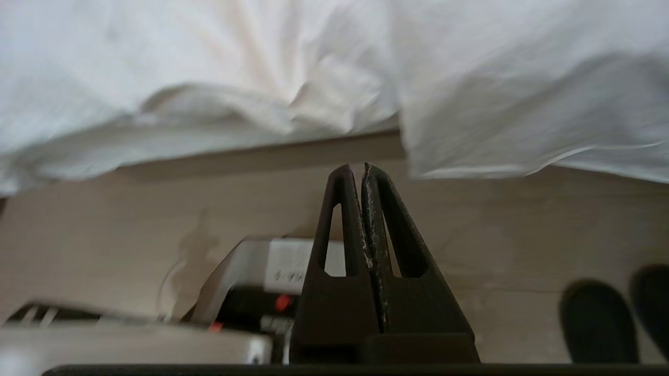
> Give me the depth of the spot at (643, 129). Use millimeters. Spell it out.
Three hundred five millimetres
> The spot at (457, 242) or the spot at (67, 275), farther from camera?
The spot at (67, 275)
> If I drew a straight line from the spot at (457, 242) to the spot at (528, 79), how long would it be? Use millimeters. Spell it out.
Five hundred ninety-seven millimetres
> What distance is the spot at (313, 74) from the camera at? Use millimeters. Spell it out.
Three hundred seventy-eight millimetres
> Camera distance of the spot at (528, 79)? Use millimeters. Spell it out.
Two hundred seventy-six millimetres
> dist the spot at (67, 275) to the spot at (647, 328)? Use millimeters. Spell it out.
One thousand seven hundred forty-four millimetres
> what depth is the spot at (606, 254) at
Use millimeters. Spell it out.
Seven hundred eight millimetres
